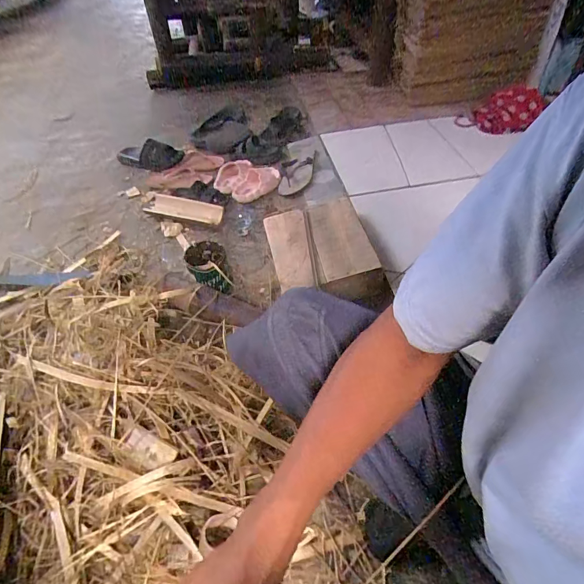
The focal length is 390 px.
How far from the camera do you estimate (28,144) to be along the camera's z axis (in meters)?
1.29

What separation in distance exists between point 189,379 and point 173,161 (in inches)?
34.86

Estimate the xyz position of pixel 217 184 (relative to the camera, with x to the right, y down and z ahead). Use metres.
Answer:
(-0.239, -0.345, 1.262)

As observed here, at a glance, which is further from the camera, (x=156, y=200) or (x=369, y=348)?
(x=156, y=200)

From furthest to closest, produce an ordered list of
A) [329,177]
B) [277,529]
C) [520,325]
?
1. [329,177]
2. [277,529]
3. [520,325]

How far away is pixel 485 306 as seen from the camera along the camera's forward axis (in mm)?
277

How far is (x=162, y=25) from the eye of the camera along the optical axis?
1365mm

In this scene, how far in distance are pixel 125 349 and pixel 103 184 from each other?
76.2cm

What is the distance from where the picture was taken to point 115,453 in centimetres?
66.9

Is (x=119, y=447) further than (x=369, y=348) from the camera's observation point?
Yes

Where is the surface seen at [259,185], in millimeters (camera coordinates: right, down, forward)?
(-100, -329, 1213)

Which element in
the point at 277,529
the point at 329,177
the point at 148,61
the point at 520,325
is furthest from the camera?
the point at 148,61

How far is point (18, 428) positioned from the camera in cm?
69.9

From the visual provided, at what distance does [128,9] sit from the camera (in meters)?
1.59

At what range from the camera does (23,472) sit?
0.64m

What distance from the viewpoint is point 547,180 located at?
0.22 m

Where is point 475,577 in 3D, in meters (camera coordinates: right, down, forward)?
(0.174, 0.271, 0.367)

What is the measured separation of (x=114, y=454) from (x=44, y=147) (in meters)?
1.15

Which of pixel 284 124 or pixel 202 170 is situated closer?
pixel 202 170

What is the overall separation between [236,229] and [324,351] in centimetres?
77.7

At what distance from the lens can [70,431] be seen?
685 mm

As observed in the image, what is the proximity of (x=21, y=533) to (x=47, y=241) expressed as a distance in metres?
0.79

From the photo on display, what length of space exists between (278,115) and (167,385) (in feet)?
4.05
